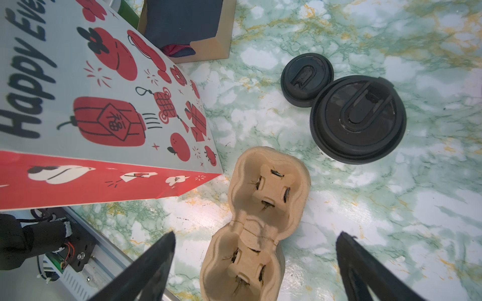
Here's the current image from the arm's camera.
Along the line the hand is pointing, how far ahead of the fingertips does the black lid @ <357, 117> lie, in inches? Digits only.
3.8

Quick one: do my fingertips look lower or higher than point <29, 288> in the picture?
higher

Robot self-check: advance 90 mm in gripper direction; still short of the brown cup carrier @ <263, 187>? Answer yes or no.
yes

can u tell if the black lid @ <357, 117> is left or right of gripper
right

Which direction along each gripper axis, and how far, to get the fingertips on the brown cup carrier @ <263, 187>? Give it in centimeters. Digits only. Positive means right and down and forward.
1.9, 8.3, 14.8

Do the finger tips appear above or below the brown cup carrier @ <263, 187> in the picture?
below

